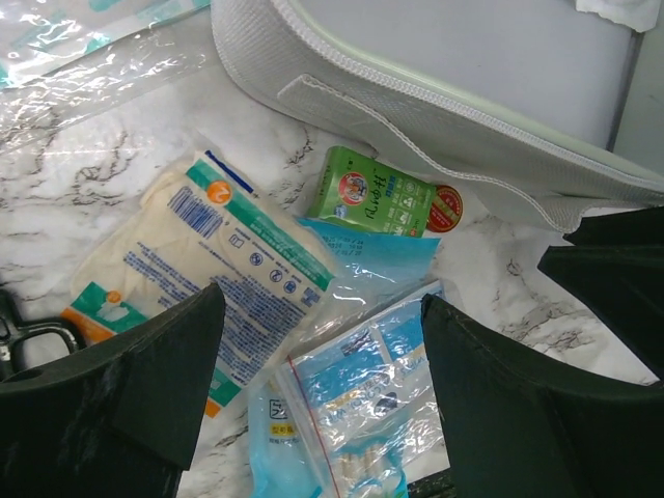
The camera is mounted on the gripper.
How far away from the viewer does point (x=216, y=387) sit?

187 mm

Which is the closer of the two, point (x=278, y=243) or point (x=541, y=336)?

point (x=278, y=243)

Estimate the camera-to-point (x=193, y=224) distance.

171 mm

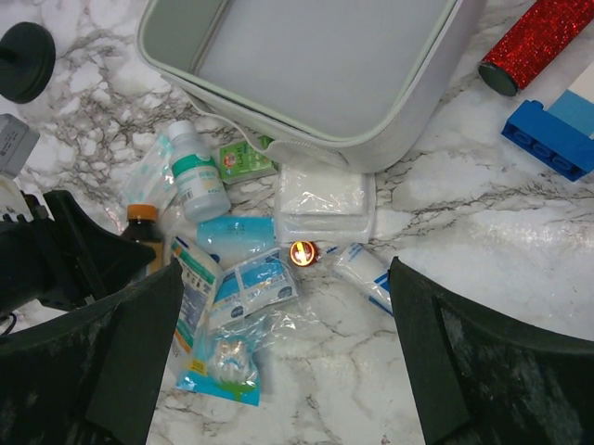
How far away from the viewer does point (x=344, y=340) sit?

323 mm

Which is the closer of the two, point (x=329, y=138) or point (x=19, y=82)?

point (x=329, y=138)

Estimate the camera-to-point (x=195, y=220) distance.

360 mm

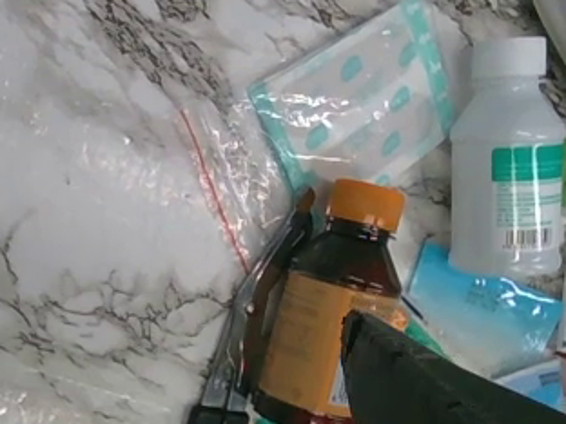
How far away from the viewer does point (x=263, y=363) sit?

283 mm

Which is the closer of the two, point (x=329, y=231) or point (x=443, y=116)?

point (x=329, y=231)

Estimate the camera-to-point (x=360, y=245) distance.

279 mm

